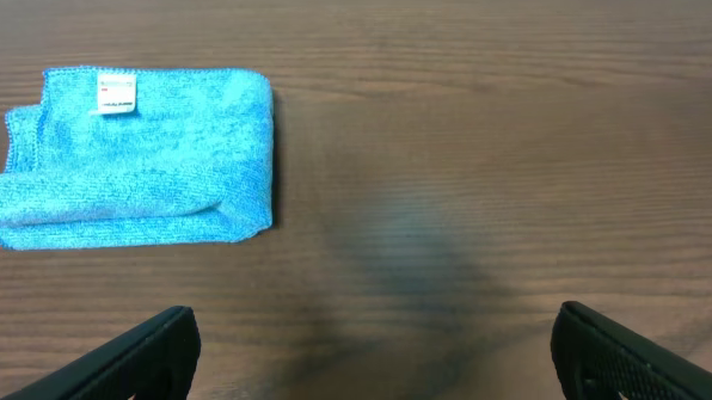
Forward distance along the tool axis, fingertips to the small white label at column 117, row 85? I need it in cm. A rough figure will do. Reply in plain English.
About 18 cm.
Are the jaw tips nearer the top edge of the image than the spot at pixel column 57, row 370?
Yes.
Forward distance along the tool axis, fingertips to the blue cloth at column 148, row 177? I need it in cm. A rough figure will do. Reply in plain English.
About 12 cm.
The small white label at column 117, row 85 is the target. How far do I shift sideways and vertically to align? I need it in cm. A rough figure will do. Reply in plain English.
Correction is 16 cm left and 2 cm up.
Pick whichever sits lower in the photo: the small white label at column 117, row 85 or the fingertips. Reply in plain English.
In the photo, the fingertips appear lower than the small white label at column 117, row 85.
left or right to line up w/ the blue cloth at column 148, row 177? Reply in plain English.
Easy: left.
